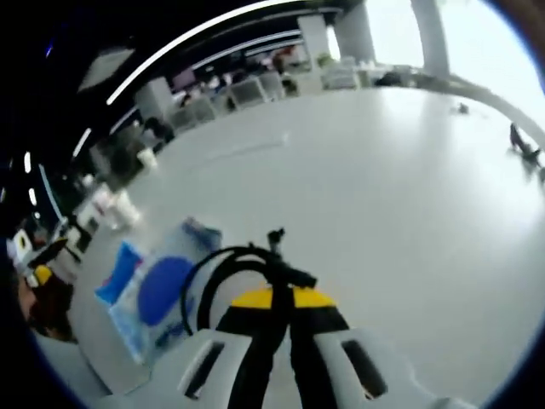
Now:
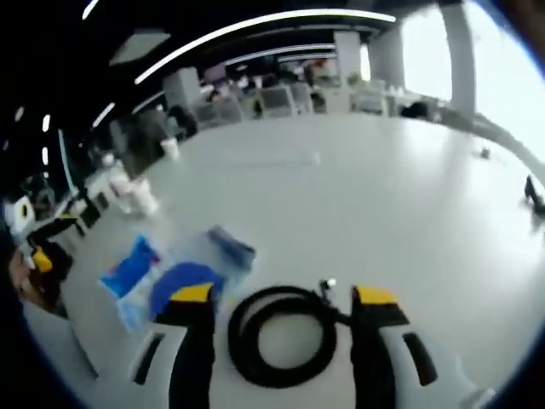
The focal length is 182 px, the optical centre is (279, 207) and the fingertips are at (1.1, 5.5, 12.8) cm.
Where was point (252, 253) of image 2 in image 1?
[218, 235]
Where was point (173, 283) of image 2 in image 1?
[157, 280]
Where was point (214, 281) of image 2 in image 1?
[189, 269]
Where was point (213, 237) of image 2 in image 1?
[187, 229]
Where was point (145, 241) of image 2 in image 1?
[128, 247]
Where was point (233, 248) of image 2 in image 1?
[203, 234]
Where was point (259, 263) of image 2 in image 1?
[228, 243]
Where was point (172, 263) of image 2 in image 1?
[154, 262]
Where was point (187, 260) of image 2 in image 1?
[166, 255]
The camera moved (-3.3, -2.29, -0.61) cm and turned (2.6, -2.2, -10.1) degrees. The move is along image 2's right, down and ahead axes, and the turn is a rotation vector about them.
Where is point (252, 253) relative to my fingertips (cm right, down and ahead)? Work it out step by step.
Same point in image 1: (218, 235)
Lens distortion: too large to triangulate
Depth ≈ 20.2 cm
Right of the camera ≈ -3.1 cm
Down from the camera ≈ 5.3 cm
Offset = (right, down, depth) - fingertips = (-3.1, 5.3, 20.2) - (1.1, 5.5, 12.8) = (-4.2, -0.2, 7.4) cm
Between the fingers? no
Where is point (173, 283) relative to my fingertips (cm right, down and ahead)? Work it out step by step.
Same point in image 1: (157, 280)
Lens distortion: too large to triangulate
Depth ≈ 19.1 cm
Right of the camera ≈ -13.8 cm
Down from the camera ≈ 9.8 cm
Offset = (right, down, depth) - fingertips = (-13.8, 9.8, 19.1) - (1.1, 5.5, 12.8) = (-14.9, 4.3, 6.3) cm
Between the fingers? no
